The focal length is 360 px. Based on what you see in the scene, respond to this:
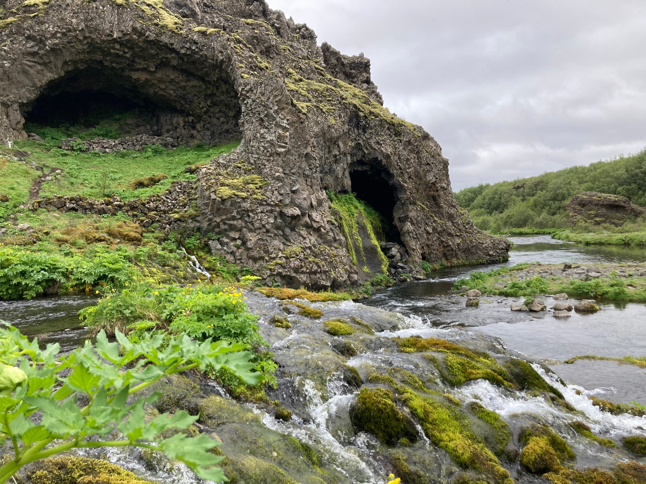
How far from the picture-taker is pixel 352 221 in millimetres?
27344

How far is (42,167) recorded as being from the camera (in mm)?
20016

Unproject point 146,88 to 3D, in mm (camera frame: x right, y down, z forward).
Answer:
(-13098, -11446, 26531)

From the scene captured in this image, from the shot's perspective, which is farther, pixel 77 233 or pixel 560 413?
pixel 77 233

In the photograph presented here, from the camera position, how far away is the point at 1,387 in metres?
1.19

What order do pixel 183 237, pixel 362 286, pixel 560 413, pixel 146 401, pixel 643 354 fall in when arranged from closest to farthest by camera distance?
pixel 146 401
pixel 560 413
pixel 643 354
pixel 183 237
pixel 362 286

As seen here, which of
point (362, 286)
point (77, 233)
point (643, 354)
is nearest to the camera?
point (643, 354)

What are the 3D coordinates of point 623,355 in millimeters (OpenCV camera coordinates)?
(9131, 3451, 10828)

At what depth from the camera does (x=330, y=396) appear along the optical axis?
614cm

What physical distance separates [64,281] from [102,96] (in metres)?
23.0

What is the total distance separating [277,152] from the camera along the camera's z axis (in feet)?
70.2

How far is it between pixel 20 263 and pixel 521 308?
1968 centimetres

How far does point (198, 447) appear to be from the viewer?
43.0 inches

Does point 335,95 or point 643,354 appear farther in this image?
point 335,95

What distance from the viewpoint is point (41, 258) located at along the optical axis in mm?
11555

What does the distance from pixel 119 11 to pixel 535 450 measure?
29.5 m

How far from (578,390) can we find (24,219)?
19.5 meters

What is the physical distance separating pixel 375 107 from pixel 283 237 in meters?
20.4

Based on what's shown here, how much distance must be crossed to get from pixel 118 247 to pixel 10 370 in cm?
1420

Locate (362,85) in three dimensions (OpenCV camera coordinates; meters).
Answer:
(4.24, -16.99, 38.66)

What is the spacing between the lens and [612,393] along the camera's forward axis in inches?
327

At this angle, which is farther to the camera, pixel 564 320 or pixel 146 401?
pixel 564 320

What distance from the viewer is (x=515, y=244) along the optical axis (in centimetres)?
5519
